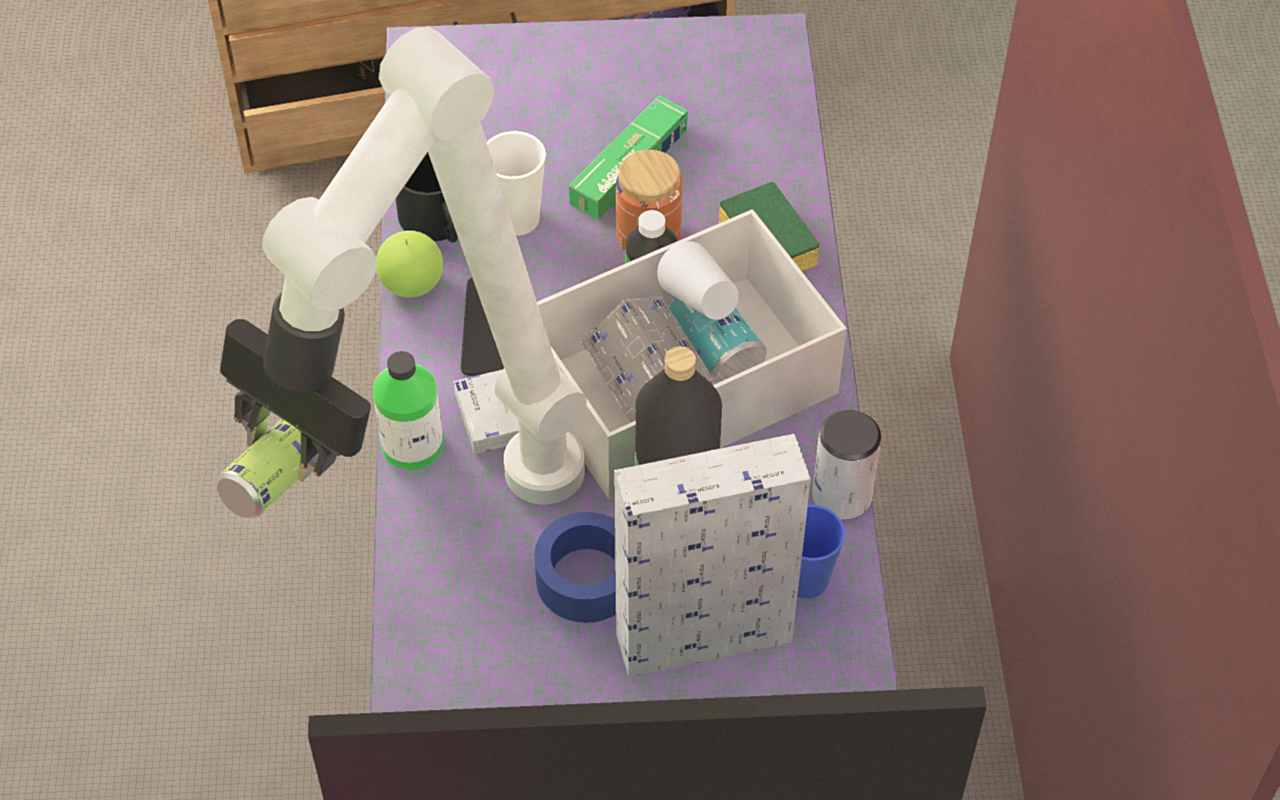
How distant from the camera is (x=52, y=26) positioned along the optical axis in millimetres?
3974

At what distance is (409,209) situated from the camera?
262.1cm

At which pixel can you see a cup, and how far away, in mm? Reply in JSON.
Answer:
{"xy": [519, 176], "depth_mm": 2567}

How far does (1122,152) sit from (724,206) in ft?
1.612

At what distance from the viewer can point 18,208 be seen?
371.4cm

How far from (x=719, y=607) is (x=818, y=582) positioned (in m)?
0.147

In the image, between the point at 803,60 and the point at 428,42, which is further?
the point at 803,60

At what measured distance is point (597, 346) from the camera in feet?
8.079

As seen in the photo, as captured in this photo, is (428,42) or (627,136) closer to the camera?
(428,42)

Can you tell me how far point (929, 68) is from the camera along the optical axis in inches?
154.20

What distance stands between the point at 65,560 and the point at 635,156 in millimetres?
1234

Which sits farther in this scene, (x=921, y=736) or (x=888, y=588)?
(x=888, y=588)

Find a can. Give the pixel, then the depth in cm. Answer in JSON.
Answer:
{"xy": [262, 472], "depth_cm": 203.5}

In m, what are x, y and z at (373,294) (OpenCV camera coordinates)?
(-0.436, -0.173, 3.605)

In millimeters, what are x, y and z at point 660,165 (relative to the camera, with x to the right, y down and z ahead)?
(24, -274, 2571)

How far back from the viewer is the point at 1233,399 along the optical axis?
79.91 inches

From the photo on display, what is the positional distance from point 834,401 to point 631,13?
1341 mm

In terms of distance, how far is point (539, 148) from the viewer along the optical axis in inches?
102.44

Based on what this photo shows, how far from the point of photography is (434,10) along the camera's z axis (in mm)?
3556
